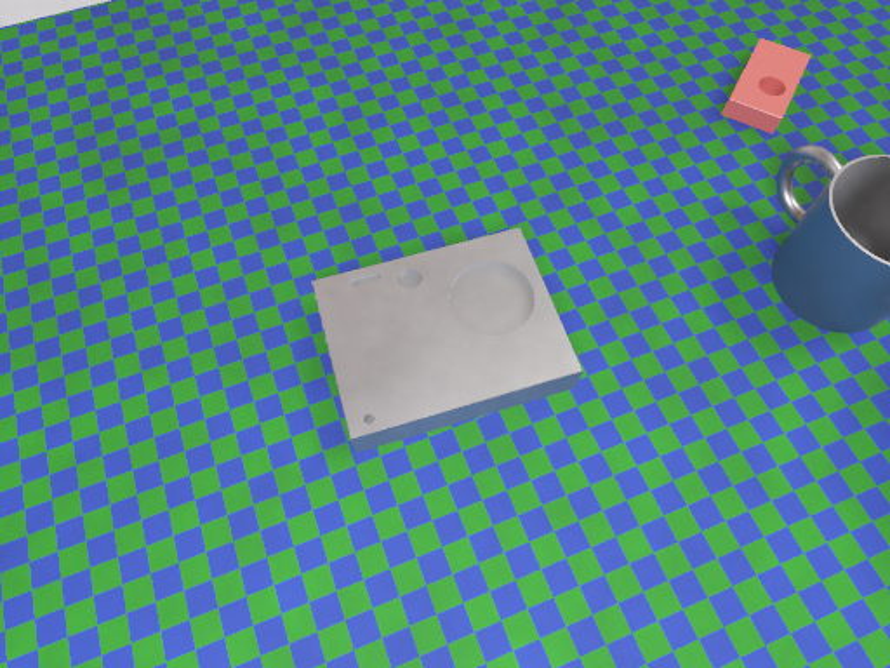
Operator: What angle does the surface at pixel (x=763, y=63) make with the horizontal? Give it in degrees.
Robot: 0 deg
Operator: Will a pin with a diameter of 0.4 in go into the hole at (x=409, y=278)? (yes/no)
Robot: yes
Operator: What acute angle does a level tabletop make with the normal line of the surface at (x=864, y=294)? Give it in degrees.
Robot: 2 deg
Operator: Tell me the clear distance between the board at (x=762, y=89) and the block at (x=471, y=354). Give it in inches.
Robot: 8.4 in
